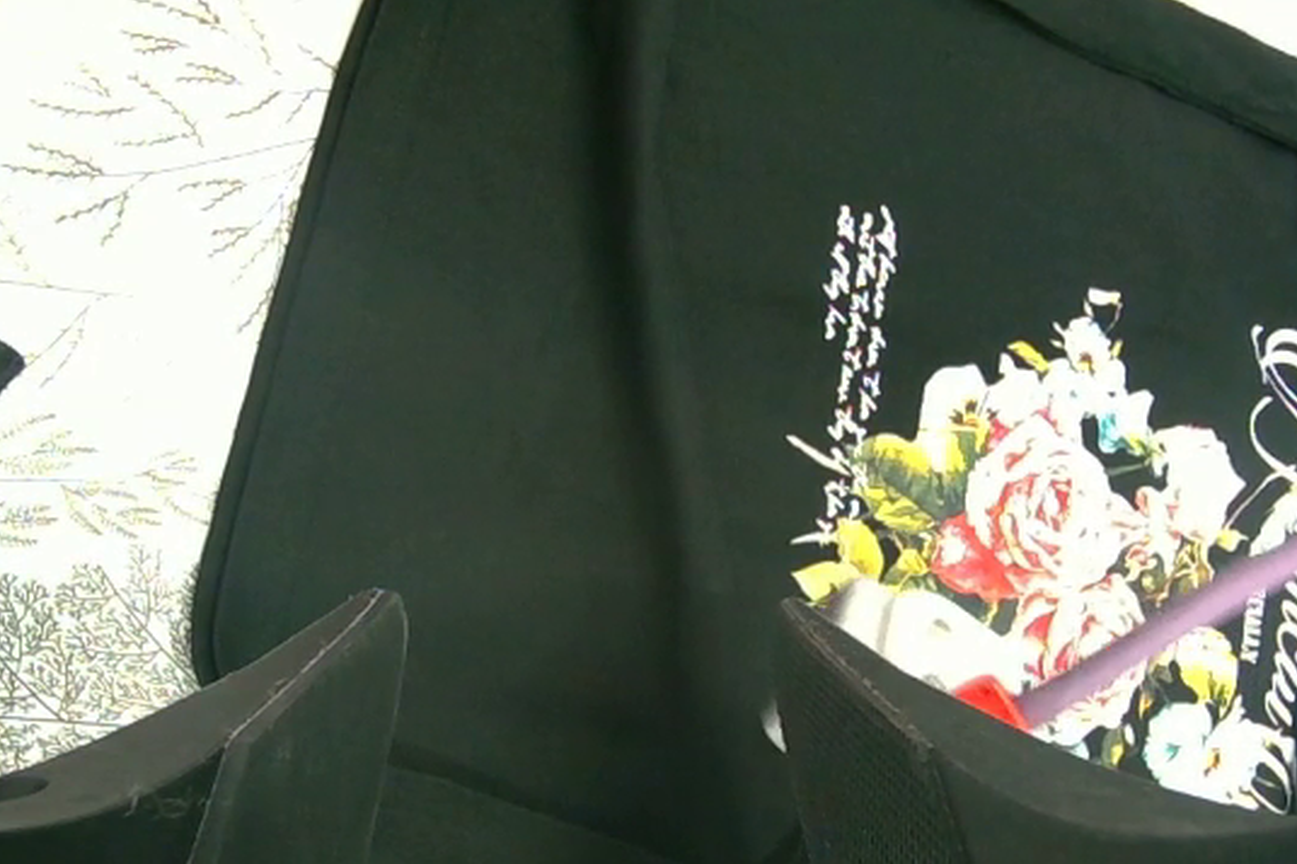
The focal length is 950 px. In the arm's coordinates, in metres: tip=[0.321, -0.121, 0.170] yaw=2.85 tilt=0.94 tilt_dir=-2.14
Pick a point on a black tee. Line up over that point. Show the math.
Black tee: at (560, 352)
Where the gripper would land: (412, 570)
Gap right in the image ≈ 0.046 m
Gap up in the image ≈ 0.069 m
Image right, in the arm's axes = (cos(yaw), sin(yaw)) = (cos(2.85), sin(2.85)) = (-0.958, 0.287)
Image up, in the arm's axes = (-sin(yaw), cos(yaw)) = (-0.287, -0.958)
Move = gap right · image right + gap up · image up = 0.046 · (-0.958, 0.287) + 0.069 · (-0.287, -0.958) = (-0.064, -0.053) m
New position = tip + move = (0.321, -0.121) + (-0.064, -0.053) = (0.257, -0.174) m
Length of the move = √((-0.064)² + (-0.053)²) = 0.083 m
Lined up before moving (within 0.02 m)? 0.083 ≥ 0.02, so no
